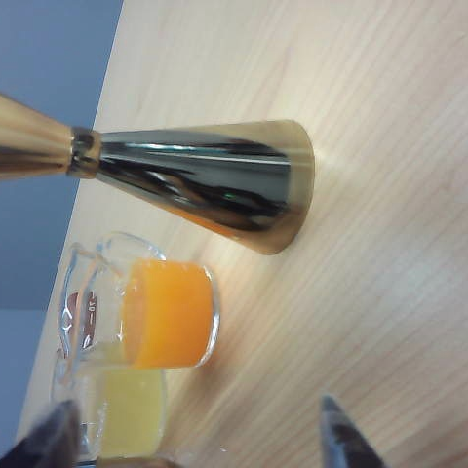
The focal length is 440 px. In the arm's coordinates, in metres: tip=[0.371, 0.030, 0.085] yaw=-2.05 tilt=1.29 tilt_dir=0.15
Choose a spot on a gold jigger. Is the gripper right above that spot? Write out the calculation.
Gold jigger: pixel (239, 179)
Going straight down, the gripper lands at: (378, 406)
Error right in the image ≈ -0.023 m
Error up in the image ≈ 0.068 m
Image right, in the arm's axes = (cos(yaw), sin(yaw)) = (cos(-2.05), sin(-2.05)) = (-0.461, -0.887)
Image up, in the arm's axes = (-sin(yaw), cos(yaw)) = (0.887, -0.461)
Move = error right * image right + error up * image up = -0.023 * (-0.461, -0.887) + 0.068 * (0.887, -0.461) = (0.071, -0.011) m
New position = tip + move = (0.371, 0.030) + (0.071, -0.011) = (0.442, 0.019) m
Length of the move = sqrt(0.071^2 + (-0.011)^2) = 0.072 m
Lined up (within 0.02 m)? 0.072 >= 0.02, so no
